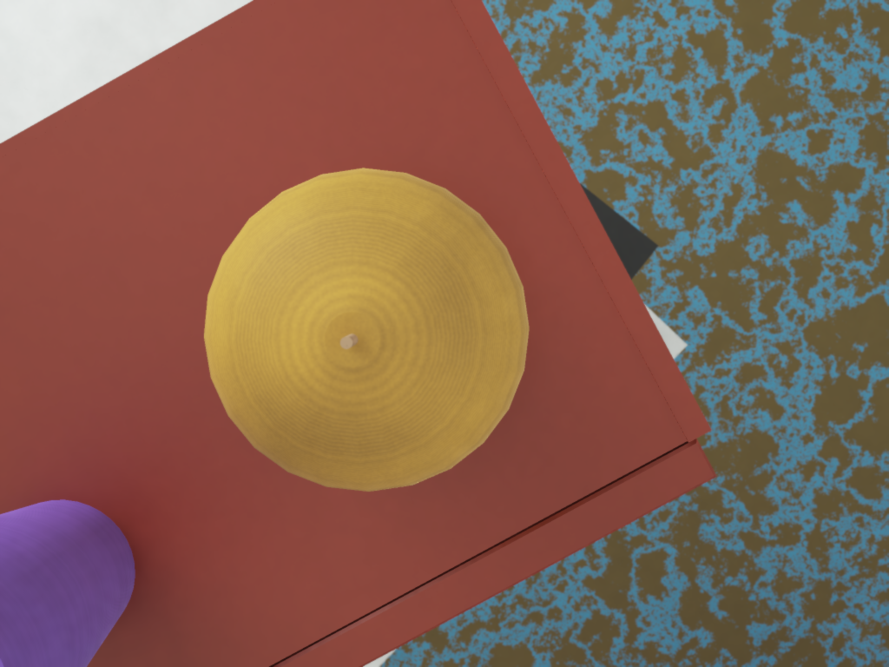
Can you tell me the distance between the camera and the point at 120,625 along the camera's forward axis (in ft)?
0.835

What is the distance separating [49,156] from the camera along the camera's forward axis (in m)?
0.246

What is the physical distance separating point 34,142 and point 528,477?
0.187 meters

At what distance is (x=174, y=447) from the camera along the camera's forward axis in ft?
0.825

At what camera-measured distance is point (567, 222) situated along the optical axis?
0.811 ft

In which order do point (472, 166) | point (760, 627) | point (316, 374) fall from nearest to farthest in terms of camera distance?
point (316, 374) < point (472, 166) < point (760, 627)

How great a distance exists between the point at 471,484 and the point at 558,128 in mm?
1408

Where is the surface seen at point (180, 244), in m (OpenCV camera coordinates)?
(-0.083, -0.028, 0.248)

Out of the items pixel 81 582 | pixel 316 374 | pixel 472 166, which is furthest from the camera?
pixel 472 166

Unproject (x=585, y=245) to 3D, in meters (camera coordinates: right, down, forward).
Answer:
(0.044, -0.028, 0.247)

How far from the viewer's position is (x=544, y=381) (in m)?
0.250

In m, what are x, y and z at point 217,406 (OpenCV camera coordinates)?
(-0.072, 0.023, 0.251)

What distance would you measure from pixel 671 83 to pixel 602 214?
2.794 ft

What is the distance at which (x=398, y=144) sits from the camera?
9.69 inches

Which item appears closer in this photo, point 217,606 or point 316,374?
point 316,374

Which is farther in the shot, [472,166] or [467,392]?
[472,166]

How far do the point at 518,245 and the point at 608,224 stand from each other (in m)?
0.623

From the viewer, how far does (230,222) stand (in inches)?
9.74

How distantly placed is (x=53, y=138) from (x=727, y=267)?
1.504 metres

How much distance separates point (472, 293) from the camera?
0.180m

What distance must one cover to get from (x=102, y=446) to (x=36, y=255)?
6.3 cm

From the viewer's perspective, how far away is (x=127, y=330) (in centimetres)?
24.9

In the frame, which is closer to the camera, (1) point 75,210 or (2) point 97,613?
(2) point 97,613
